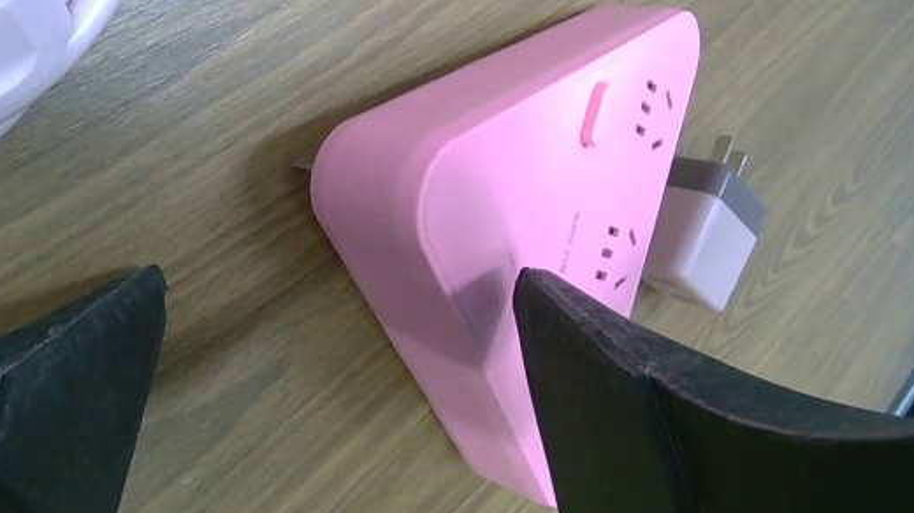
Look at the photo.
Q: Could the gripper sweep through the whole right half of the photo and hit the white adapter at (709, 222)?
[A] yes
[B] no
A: [A] yes
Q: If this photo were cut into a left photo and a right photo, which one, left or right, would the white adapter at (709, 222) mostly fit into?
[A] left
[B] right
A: [B] right
